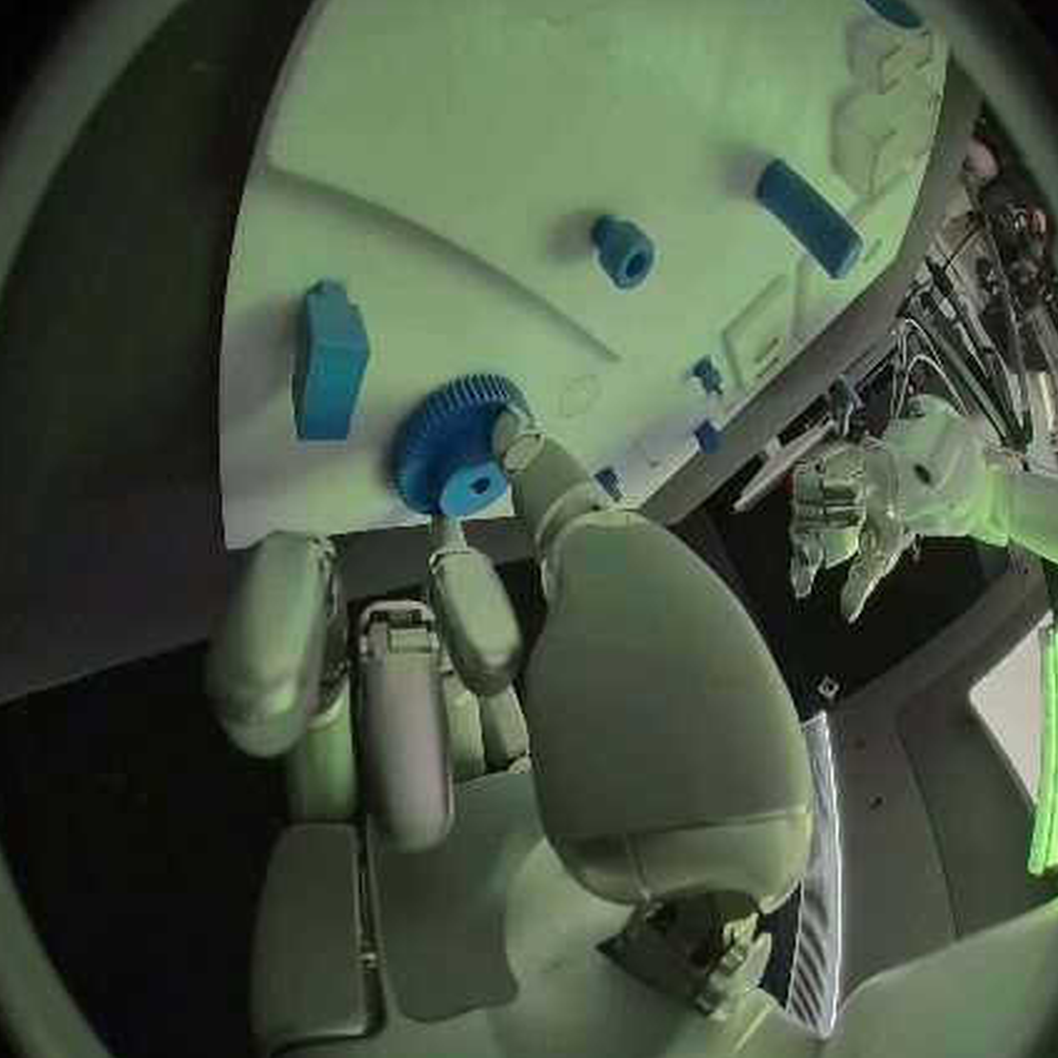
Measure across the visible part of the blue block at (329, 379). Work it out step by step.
Actual size ~ 2.9 cm
Endpoints: (322, 440), (340, 286)
Size in pixels = sqrt((340 - 322)**2 + (440 - 286)**2) = 155 px
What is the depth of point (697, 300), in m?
0.116
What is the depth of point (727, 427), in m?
0.331
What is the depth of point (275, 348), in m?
0.062
